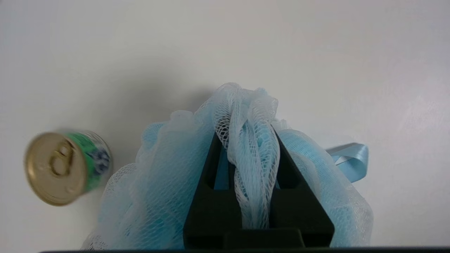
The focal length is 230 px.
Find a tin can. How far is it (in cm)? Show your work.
Position in the image: (67, 167)
Edges: (47, 132), (85, 193)
Apparent size = √((85 - 47)² + (193 - 132)²) = 72 px
Physical size ≈ 6.4 cm
Depth = focal length · physical size / apparent size = 230 · 6.4 / 72 = 20.4 cm
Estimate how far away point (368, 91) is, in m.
0.167
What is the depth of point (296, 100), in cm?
18.0
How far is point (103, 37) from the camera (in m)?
0.222
